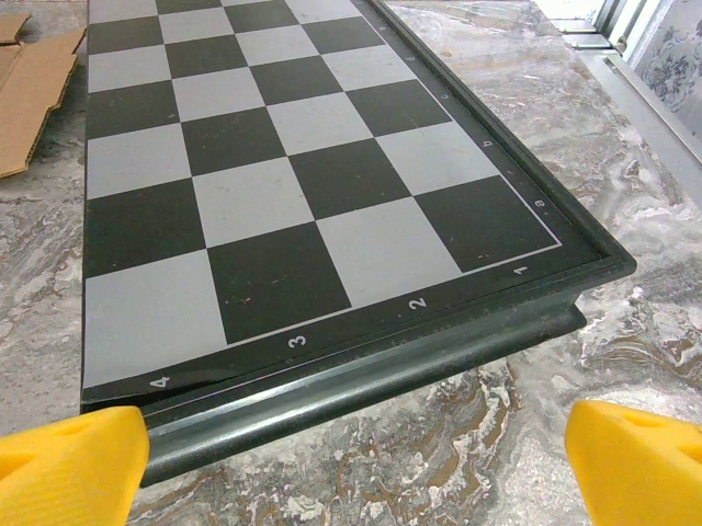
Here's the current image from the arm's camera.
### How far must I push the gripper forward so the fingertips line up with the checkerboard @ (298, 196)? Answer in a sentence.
Projected onto the approach axis, the distance from the fingertips to the checkerboard @ (298, 196) comes to 3.6in.

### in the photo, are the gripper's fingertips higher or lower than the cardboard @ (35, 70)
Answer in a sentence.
The gripper's fingertips are lower in the photo.

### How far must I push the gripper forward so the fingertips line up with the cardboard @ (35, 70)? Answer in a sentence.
Projected onto the approach axis, the distance from the fingertips to the cardboard @ (35, 70) comes to 9.4in.

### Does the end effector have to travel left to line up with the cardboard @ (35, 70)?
Yes.

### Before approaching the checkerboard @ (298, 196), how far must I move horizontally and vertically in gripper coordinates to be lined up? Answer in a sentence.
In gripper coordinates, pointing the fingers straight at the checkerboard @ (298, 196) calls for a shift of 0.8in to the left and 1.0in up.

